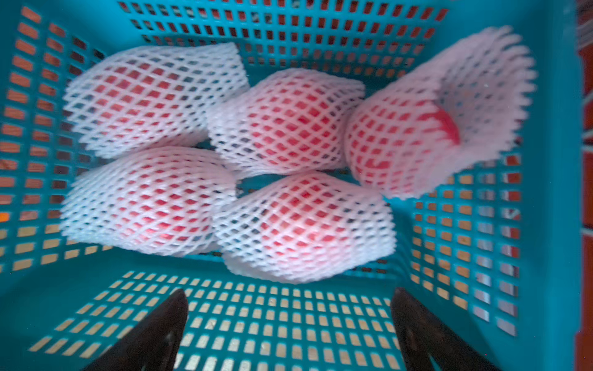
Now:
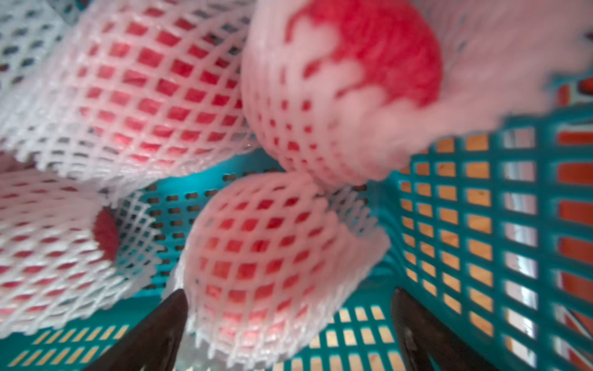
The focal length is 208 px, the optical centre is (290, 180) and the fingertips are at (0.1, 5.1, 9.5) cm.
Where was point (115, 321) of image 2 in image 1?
[187, 274]
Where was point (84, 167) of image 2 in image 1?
[241, 156]
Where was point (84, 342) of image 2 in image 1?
[166, 282]
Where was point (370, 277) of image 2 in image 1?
[380, 280]
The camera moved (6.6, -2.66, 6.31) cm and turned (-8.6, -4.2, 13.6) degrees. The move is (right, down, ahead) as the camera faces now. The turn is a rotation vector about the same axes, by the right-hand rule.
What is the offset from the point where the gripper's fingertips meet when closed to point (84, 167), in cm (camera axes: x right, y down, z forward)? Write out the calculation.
In image 1: (241, 156)
Lens distortion: small
With the camera's turn undone = (241, 156) rotated by (8.6, 4.2, -13.6) degrees = (248, 135)
Parallax in x = 248 - 84 = 164 px
Pixels from centre = 248 - 290 = -42 px
Depth = (focal length * move right - pixels from centre * move ahead) / parallax = (208 * 6.6 - (-42) * 6.31) / 164 = (1372.8 - (-265.02)) / 164 = 1637.82 / 164 = 10.0 cm
Right of the camera = (x - centre x) * depth / focal length = (84 - 290) * 10.0 / 208 = -9.9 cm
Down from the camera = (y - centre y) * depth / focal length = (167 - 180) * 10.0 / 208 = -0.6 cm
Offset = (right, down, depth) - fingertips = (-9.9, -0.6, 10.0) - (0.1, 5.1, 9.5) = (-10.0, -5.7, 0.5) cm
Between the fingers? no
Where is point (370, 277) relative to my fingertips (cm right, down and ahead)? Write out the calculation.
In image 1: (380, 280)
Lens distortion: small
With the camera's turn undone = (380, 280) rotated by (8.6, 4.2, -13.6) degrees = (411, 222)
Parallax in y = 222 - 277 = -55 px
Pixels from centre = 222 - 180 = 42 px
Depth = (focal length * move down - pixels from centre * move ahead) / parallax = (208 * (-2.66) - 42 * 6.31) / (-55) = (-553.28 - 265.02) / (-55) = -818.3 / (-55) = 14.9 cm
Right of the camera ~ 5.8 cm
Down from the camera ~ 6.5 cm
Offset = (right, down, depth) - fingertips = (5.8, 6.5, 14.9) - (0.1, 5.1, 9.5) = (5.7, 1.4, 5.4) cm
Between the fingers? no
